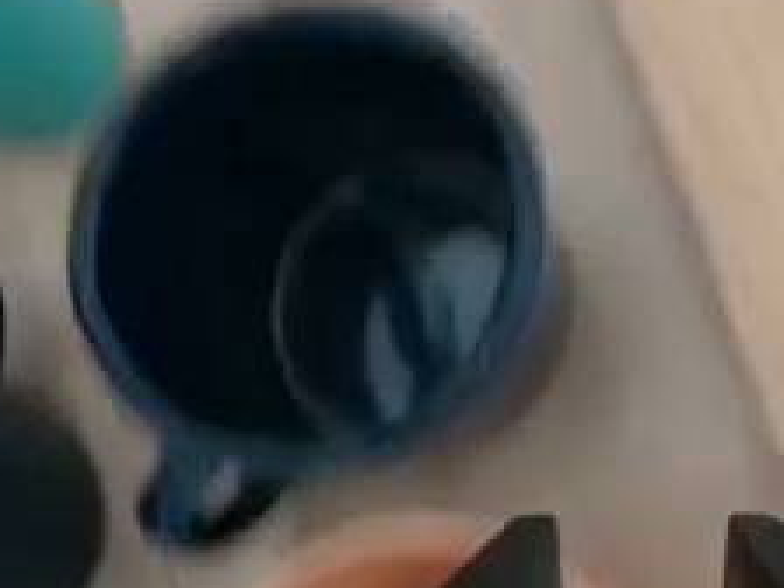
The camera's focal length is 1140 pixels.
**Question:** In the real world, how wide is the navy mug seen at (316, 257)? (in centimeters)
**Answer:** 9.9

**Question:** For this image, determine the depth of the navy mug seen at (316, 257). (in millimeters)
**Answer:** 320

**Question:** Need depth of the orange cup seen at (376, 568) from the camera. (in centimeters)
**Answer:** 18.1

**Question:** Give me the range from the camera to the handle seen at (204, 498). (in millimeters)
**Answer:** 252

